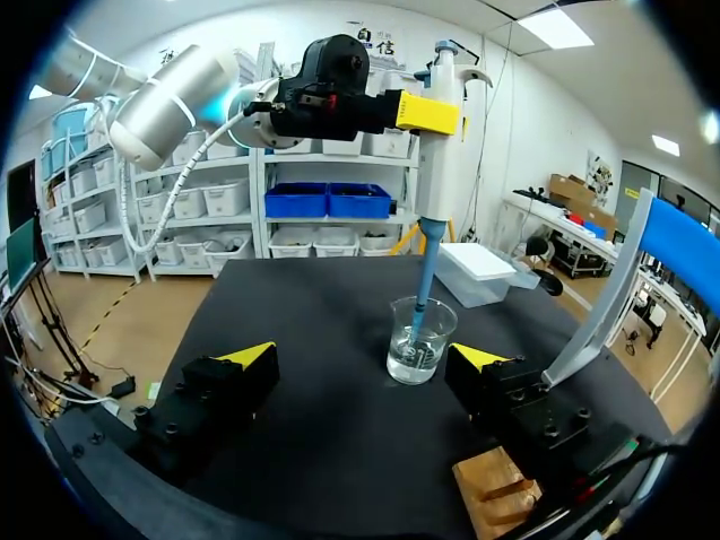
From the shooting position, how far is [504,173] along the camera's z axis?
2.152 meters

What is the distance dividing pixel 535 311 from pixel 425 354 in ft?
0.991

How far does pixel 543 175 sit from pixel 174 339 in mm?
4019

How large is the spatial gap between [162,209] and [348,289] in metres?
1.868

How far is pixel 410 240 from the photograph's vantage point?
195.4cm

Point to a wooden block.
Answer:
[495,496]

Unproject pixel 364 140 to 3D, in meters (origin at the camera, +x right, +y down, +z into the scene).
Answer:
(0.027, -0.856, 1.416)

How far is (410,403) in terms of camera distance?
0.217 m

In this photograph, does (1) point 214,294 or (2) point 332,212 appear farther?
(2) point 332,212

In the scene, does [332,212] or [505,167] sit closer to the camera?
[332,212]

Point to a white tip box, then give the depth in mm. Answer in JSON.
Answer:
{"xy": [478, 273], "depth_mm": 343}

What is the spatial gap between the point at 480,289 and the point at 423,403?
0.225 metres

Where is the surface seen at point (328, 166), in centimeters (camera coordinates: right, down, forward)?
(-27.9, -89.8, 192.9)

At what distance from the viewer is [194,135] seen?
118.1 centimetres

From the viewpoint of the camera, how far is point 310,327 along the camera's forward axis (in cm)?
31.8

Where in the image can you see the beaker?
(418, 341)

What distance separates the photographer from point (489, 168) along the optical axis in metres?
2.107

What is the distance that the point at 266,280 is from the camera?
41.2 cm

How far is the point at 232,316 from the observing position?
0.316 m

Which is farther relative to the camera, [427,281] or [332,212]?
[332,212]
